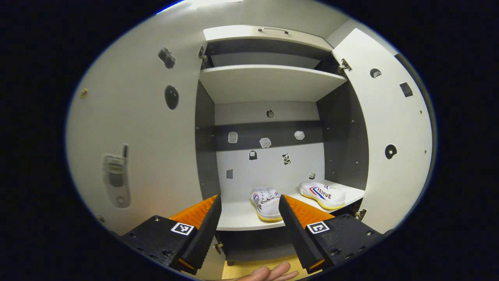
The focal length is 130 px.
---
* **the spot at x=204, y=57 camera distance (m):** 0.243
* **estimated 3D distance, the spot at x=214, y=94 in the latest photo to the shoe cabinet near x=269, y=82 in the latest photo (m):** 0.197
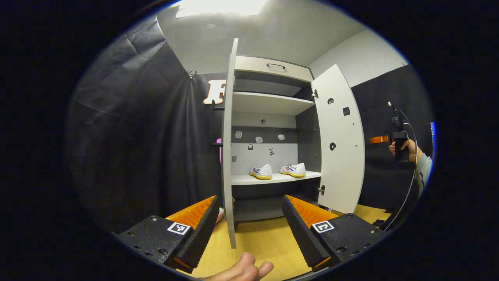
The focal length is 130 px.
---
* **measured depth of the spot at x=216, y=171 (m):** 0.908
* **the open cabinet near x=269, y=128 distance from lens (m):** 0.775
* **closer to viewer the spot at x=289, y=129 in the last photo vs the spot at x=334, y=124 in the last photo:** spot at x=334, y=124 in the last photo
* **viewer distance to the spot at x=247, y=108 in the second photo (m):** 0.713
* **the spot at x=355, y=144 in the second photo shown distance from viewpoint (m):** 0.348
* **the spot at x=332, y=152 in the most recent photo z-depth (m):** 0.470
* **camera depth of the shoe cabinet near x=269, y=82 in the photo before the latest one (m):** 0.348
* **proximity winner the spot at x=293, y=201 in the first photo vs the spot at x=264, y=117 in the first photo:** spot at x=293, y=201 in the first photo
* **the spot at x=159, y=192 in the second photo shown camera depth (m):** 0.523
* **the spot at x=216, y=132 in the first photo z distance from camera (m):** 0.470
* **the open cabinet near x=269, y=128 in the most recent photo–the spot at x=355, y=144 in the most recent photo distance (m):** 0.521
